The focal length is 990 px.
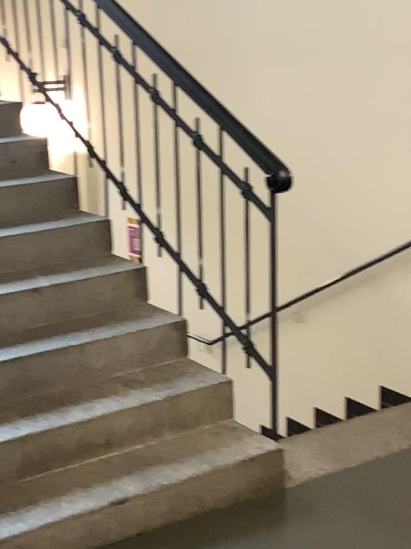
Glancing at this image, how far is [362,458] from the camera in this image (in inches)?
139

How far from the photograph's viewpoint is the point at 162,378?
3563mm

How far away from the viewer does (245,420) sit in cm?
359

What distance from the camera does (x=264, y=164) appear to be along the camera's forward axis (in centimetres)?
312

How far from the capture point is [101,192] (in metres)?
4.30

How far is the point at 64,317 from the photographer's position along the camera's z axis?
369 cm

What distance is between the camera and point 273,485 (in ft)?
10.9

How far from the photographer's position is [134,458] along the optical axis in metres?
3.24
